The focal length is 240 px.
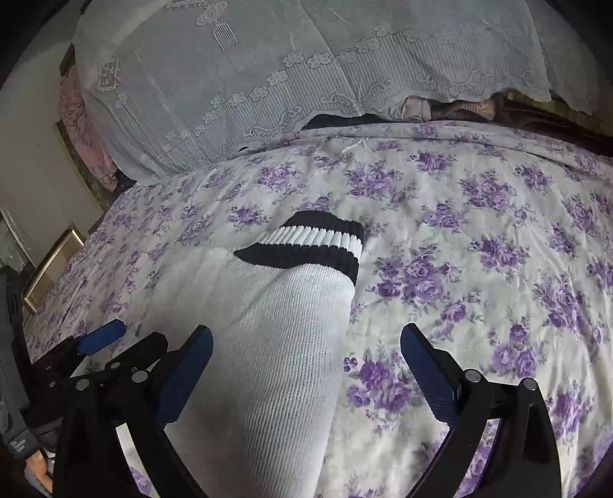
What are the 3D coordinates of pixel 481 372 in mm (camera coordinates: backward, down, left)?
(-112, 73, -115)

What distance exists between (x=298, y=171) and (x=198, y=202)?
0.195 m

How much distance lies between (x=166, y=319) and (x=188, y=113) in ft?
2.057

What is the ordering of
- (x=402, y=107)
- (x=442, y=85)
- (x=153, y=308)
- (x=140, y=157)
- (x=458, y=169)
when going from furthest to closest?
(x=140, y=157)
(x=402, y=107)
(x=442, y=85)
(x=458, y=169)
(x=153, y=308)

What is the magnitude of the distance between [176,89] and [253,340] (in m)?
0.702

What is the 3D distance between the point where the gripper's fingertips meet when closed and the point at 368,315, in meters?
0.062

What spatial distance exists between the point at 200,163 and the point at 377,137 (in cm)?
56.3

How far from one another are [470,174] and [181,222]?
464 mm

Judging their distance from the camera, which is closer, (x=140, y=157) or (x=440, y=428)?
(x=440, y=428)

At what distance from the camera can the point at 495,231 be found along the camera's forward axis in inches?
7.26

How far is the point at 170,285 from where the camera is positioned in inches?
7.44

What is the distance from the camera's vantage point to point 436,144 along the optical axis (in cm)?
28.1

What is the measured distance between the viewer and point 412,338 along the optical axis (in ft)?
0.308

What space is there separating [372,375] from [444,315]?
7.0cm

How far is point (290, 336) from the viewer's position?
130mm

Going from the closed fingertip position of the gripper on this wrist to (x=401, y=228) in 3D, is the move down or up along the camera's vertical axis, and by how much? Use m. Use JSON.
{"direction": "up", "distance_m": 0.071}

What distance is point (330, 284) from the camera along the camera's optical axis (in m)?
0.159

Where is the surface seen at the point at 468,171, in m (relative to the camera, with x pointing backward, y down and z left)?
(-0.238, -0.117, -0.208)

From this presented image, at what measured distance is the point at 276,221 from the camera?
295 millimetres

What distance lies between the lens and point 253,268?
0.184m

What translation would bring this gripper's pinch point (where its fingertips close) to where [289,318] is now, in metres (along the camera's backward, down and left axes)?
(-0.009, -0.002, 0.012)

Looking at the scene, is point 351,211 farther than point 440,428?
Yes

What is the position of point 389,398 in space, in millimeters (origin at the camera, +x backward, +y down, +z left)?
(-126, 88, -52)

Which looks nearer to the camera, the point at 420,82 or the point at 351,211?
the point at 351,211

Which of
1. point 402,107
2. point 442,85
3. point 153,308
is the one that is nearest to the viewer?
point 153,308

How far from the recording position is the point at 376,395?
0.432 ft

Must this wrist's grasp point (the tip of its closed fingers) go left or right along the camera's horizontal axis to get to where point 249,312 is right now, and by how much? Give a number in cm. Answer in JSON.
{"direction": "left", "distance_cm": 4.0}
